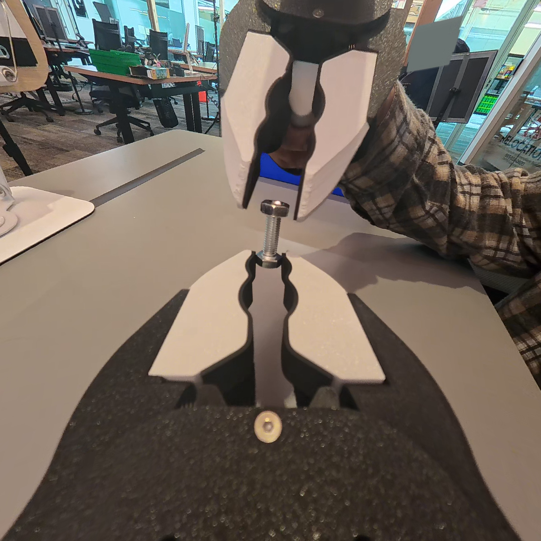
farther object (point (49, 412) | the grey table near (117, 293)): The grey table near (117, 293).
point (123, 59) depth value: 68.0 in.
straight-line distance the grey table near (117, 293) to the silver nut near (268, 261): 8.1 in.
